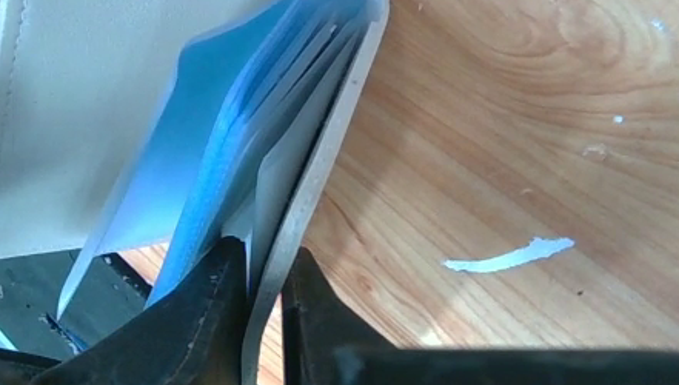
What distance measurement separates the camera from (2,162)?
0.127 m

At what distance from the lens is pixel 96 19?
117 millimetres

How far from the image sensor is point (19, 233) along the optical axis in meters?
0.141

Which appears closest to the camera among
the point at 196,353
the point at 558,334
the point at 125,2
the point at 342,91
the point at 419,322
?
the point at 196,353

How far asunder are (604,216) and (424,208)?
0.140 ft

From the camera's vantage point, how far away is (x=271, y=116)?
0.424 feet

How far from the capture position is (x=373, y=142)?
0.170m

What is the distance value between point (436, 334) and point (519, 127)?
0.215ft

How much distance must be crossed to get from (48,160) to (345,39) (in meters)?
0.067

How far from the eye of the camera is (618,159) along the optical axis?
138 mm

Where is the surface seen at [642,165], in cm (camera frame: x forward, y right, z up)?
(13.6, 6.0, 0.5)

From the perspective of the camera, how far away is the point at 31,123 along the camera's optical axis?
0.410ft

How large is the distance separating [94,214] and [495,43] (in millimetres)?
96

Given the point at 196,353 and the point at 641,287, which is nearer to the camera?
the point at 196,353

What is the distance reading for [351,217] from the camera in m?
0.184

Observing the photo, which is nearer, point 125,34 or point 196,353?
point 196,353

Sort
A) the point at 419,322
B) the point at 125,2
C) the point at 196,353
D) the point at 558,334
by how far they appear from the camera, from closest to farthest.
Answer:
the point at 196,353 → the point at 125,2 → the point at 558,334 → the point at 419,322

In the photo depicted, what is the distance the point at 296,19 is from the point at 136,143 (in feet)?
0.141

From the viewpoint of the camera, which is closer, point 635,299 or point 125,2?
point 125,2

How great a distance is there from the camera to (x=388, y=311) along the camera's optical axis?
0.622 ft

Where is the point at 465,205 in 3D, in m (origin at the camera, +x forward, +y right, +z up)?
(0.162, 0.030, -0.003)

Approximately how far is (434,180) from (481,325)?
1.58 inches

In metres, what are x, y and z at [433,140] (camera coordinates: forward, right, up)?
(0.160, 0.022, 0.012)
